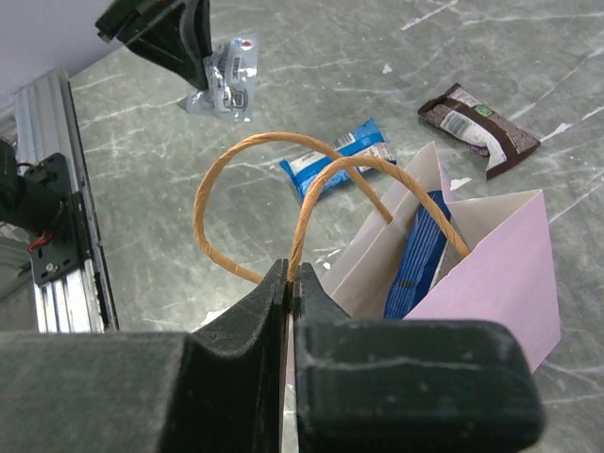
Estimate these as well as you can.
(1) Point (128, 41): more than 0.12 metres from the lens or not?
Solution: yes
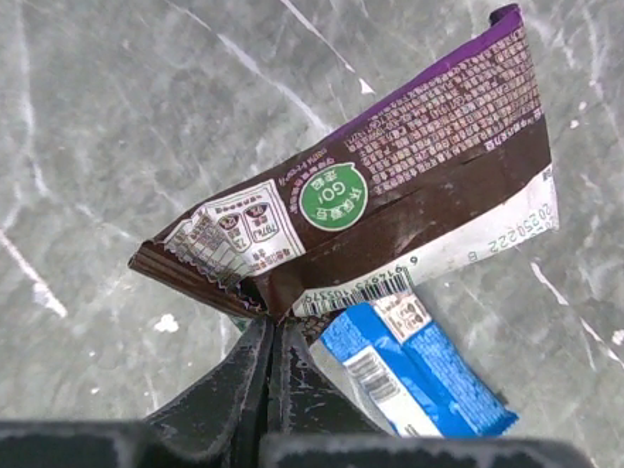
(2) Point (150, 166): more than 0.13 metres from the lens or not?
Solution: yes
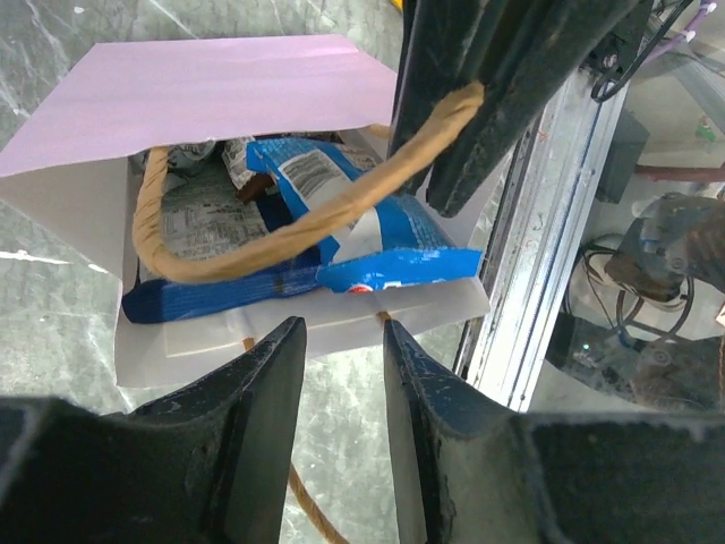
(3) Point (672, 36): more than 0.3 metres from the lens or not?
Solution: yes
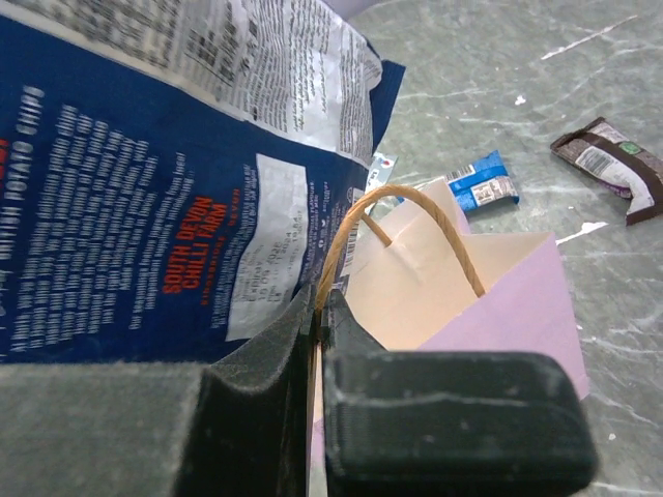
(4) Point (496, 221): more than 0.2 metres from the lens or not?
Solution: yes
